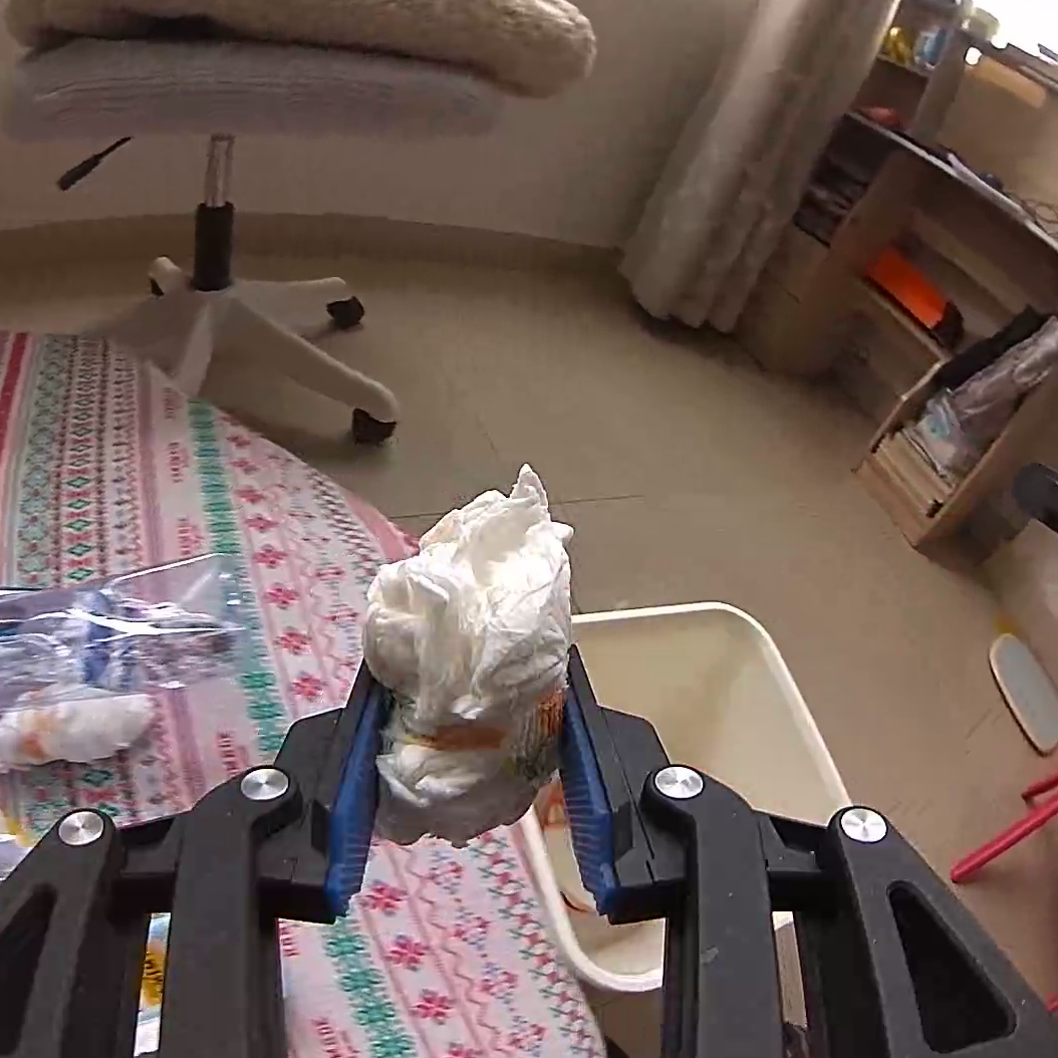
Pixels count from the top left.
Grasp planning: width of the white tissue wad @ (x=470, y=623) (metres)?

0.032 metres.

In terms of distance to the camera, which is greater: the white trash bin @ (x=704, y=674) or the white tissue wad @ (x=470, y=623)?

The white trash bin.

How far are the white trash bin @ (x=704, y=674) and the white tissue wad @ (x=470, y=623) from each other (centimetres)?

40.4 centimetres.

